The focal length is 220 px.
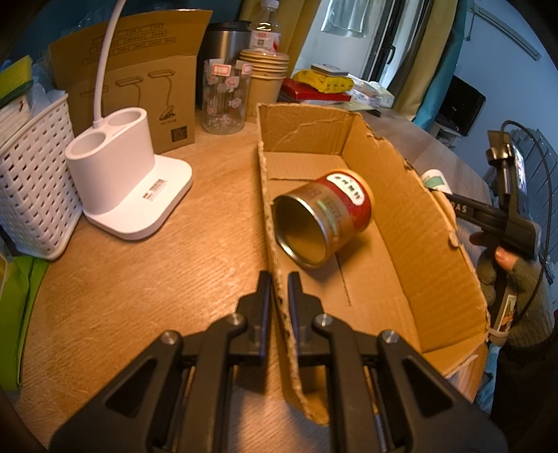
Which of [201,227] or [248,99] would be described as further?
[248,99]

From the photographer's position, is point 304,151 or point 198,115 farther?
point 198,115

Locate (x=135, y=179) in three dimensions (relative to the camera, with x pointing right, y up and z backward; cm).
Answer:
(-13.2, 4.2, -16.4)

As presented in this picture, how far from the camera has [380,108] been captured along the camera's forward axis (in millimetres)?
548

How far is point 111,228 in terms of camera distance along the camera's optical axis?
136 millimetres

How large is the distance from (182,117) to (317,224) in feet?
0.682

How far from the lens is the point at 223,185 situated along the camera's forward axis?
0.677 feet

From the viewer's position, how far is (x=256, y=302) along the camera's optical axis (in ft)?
0.297

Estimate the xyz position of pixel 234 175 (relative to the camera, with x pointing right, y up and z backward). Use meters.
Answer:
(-0.045, 0.053, -0.220)

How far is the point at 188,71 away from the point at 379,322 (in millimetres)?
300

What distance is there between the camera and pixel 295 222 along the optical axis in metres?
0.138

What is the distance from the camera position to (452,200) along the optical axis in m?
0.162

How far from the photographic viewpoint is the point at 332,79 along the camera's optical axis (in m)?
0.374

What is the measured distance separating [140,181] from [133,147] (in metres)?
0.037

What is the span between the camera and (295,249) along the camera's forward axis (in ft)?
0.501

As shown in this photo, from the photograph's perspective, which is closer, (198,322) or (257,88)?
(198,322)

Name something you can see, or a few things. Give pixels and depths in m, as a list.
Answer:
- red-labelled tin can (321, 217): 0.122 m
- torn cardboard box (400, 223): 0.166 m

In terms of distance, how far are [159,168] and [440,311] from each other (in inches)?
10.94
